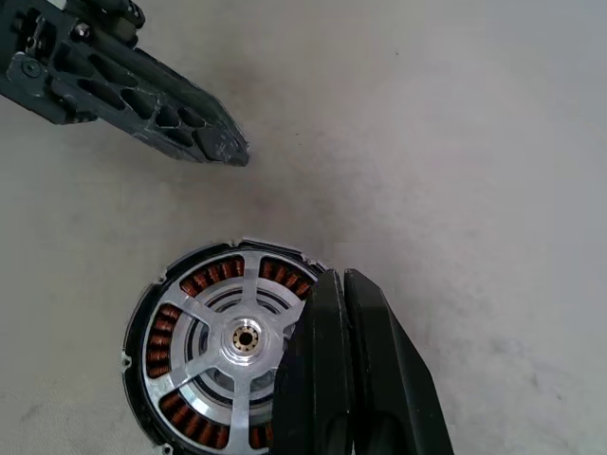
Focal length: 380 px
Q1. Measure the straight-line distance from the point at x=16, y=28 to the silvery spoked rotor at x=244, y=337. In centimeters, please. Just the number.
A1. 13.1

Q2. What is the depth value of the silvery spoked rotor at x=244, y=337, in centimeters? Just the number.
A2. 11.2

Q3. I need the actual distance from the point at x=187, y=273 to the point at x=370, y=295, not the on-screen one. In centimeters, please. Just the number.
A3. 6.3

